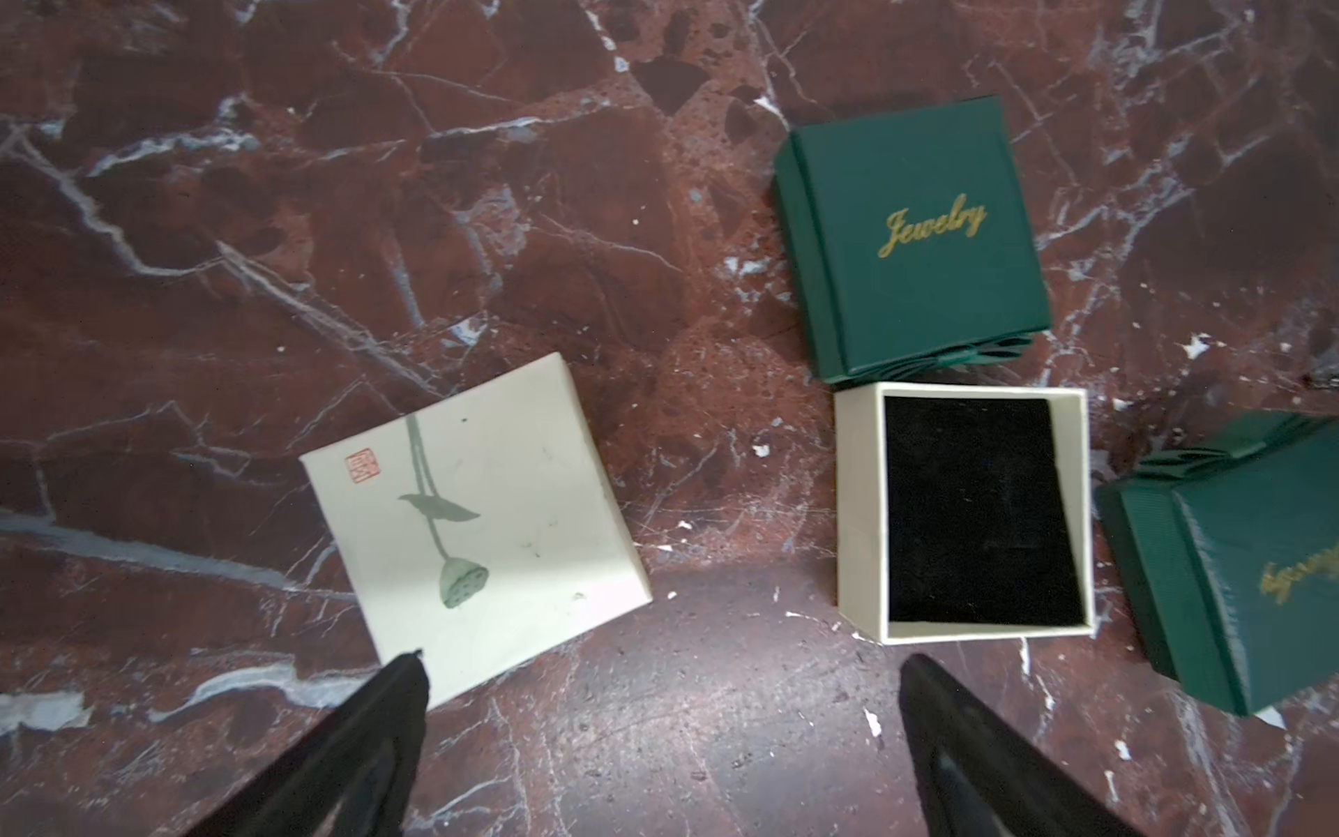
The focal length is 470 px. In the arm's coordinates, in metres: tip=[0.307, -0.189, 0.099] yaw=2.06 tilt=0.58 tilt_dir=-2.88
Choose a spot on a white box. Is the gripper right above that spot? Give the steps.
White box: pixel (862, 448)
Spot straight below the gripper: (638, 593)
Error right in the image ~ 0.083 m
Error up in the image ~ 0.047 m
Image right, in the arm's axes = (cos(yaw), sin(yaw)) = (cos(2.06), sin(2.06)) = (-0.470, 0.883)
Image up, in the arm's axes = (-sin(yaw), cos(yaw)) = (-0.883, -0.470)
Move = error right * image right + error up * image up = 0.083 * (-0.470, 0.883) + 0.047 * (-0.883, -0.470) = (-0.081, 0.051) m
New position = tip + move = (0.307, -0.189) + (-0.081, 0.051) = (0.226, -0.138) m
Length of the move = sqrt((-0.081)**2 + 0.051**2) = 0.096 m
Lined up (within 0.02 m)? 0.096 >= 0.02, so no
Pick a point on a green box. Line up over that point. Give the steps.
Green box: pixel (904, 216)
Spot straight below the gripper: (638, 593)
Error right in the image ~ 0.094 m
Error up in the image ~ 0.123 m
Image right, in the arm's axes = (cos(yaw), sin(yaw)) = (cos(2.06), sin(2.06)) = (-0.470, 0.883)
Image up, in the arm's axes = (-sin(yaw), cos(yaw)) = (-0.883, -0.470)
Move = error right * image right + error up * image up = 0.094 * (-0.470, 0.883) + 0.123 * (-0.883, -0.470) = (-0.153, 0.025) m
New position = tip + move = (0.307, -0.189) + (-0.153, 0.025) = (0.154, -0.164) m
Length of the move = sqrt((-0.153)**2 + 0.025**2) = 0.155 m
Already lined up (within 0.02 m)? 0.155 >= 0.02, so no
